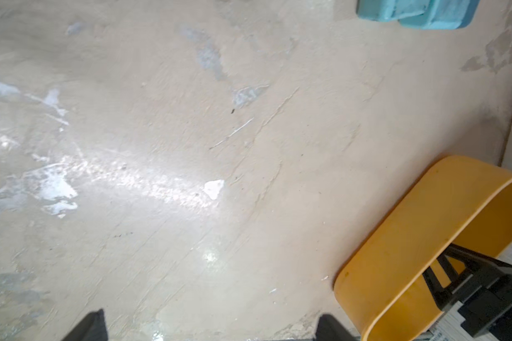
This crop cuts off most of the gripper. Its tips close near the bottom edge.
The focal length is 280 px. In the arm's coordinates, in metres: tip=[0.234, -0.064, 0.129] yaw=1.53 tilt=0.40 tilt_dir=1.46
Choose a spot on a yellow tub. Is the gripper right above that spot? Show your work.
Yellow tub: pixel (465, 206)
Spot straight below the gripper: (150, 171)
Error right in the image ~ 0.295 m
Error up in the image ~ -0.072 m
Image right, in the arm's axes = (cos(yaw), sin(yaw)) = (cos(1.53), sin(1.53)) = (0.041, 0.999)
Image up, in the arm's axes = (-sin(yaw), cos(yaw)) = (-0.999, 0.041)
Move = error right * image right + error up * image up = 0.295 * (0.041, 0.999) + (-0.072) * (-0.999, 0.041) = (0.084, 0.292) m
Target = tip + move = (0.234, -0.064) + (0.084, 0.292) = (0.318, 0.228) m
Distance to move = sqrt(0.084**2 + 0.292**2) = 0.304 m
Lined up (within 0.02 m)? 0.304 >= 0.02, so no
